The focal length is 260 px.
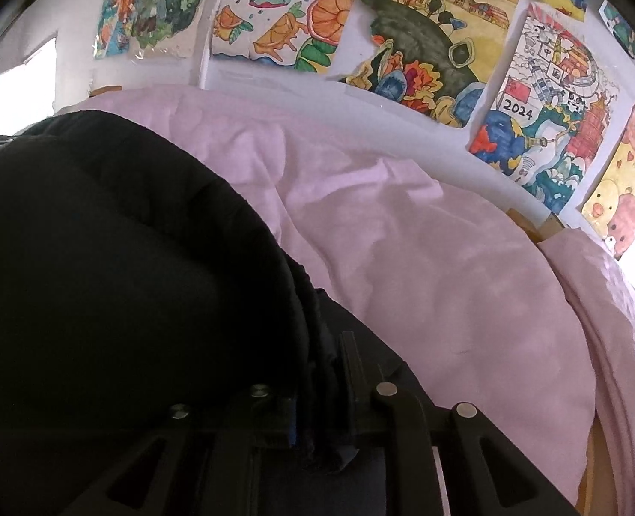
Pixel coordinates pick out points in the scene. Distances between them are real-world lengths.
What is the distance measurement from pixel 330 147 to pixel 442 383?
31.3cm

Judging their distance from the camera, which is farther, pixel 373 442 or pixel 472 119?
pixel 472 119

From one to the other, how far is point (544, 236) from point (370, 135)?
1.199 feet

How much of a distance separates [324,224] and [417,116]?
0.967ft

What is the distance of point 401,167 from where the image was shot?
0.335 meters

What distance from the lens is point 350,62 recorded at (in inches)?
13.99

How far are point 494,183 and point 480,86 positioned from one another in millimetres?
186

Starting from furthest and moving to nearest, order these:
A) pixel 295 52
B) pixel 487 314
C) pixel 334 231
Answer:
pixel 295 52, pixel 334 231, pixel 487 314

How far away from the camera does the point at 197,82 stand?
0.432 metres

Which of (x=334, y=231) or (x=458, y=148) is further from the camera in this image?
(x=458, y=148)

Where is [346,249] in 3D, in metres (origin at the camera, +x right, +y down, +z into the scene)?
(0.027, -0.008, 0.243)

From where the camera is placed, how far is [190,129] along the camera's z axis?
0.918ft

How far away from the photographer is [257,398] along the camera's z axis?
0.232ft

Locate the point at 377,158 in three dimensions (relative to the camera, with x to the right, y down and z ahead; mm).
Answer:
(82, -138, 338)

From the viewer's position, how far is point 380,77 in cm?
35.9

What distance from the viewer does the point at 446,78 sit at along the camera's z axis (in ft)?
1.055

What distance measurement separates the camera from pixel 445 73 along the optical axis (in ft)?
1.039

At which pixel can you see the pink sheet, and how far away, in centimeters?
[411, 252], 24.2 centimeters
